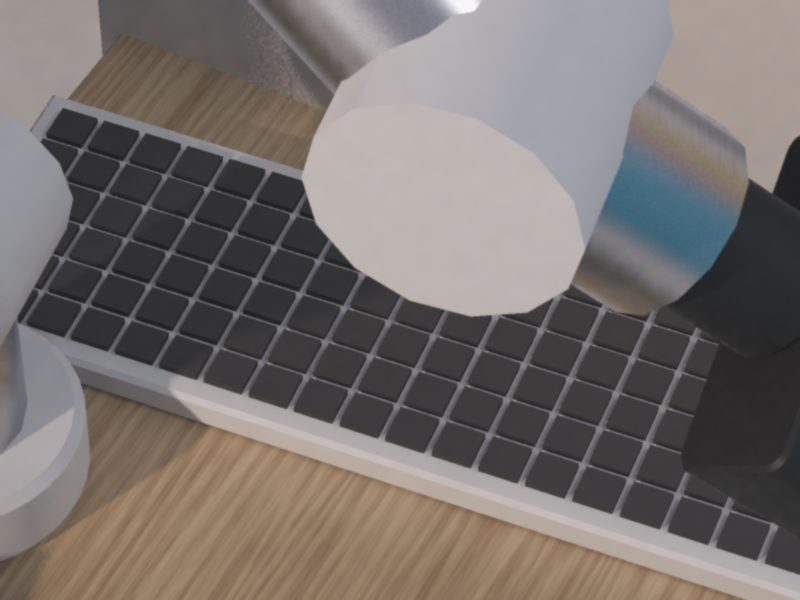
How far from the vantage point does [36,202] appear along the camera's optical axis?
3.713 ft

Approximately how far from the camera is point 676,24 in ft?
4.008

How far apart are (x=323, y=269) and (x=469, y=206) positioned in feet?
1.410

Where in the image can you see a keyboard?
(377, 372)

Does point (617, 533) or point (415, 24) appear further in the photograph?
point (617, 533)

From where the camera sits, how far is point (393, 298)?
1.268 m

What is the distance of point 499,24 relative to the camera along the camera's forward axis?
0.848 m

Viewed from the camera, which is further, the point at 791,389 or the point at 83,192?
the point at 83,192

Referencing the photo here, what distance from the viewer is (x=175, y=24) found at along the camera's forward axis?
4.483 feet

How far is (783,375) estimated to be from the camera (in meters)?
0.923

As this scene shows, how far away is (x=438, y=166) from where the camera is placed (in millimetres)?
843

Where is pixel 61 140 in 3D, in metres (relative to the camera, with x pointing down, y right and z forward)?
(-0.066, -0.140, 1.324)

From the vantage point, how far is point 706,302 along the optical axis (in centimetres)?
91.0

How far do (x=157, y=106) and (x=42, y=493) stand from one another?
23.4 cm

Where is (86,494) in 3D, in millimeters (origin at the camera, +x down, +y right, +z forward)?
(74, -120, 1223)

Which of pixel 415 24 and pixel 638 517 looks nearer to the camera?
pixel 415 24

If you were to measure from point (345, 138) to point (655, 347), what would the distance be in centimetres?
42.6

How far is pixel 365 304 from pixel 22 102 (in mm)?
1427
